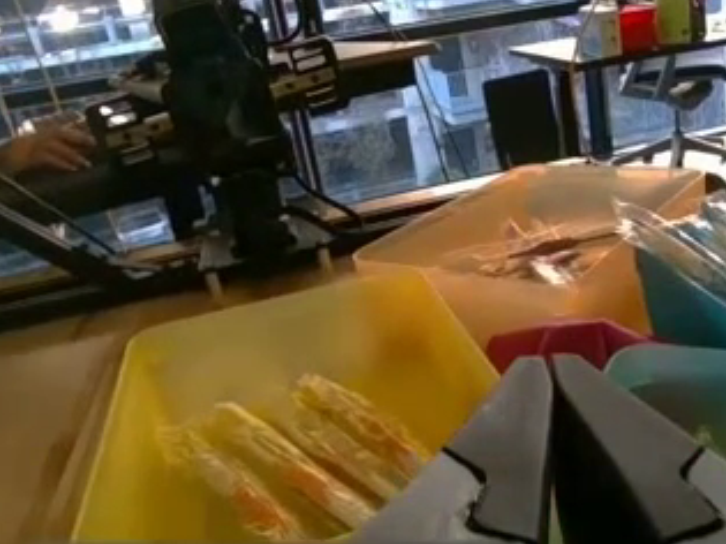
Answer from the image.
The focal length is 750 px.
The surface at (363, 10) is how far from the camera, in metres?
3.514 m

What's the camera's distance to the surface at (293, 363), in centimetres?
51.7 cm

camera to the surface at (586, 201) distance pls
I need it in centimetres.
66.7 cm

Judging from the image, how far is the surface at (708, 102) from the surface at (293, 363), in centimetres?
374.4 cm

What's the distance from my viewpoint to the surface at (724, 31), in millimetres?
2340 mm

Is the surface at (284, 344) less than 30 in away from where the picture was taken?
Yes

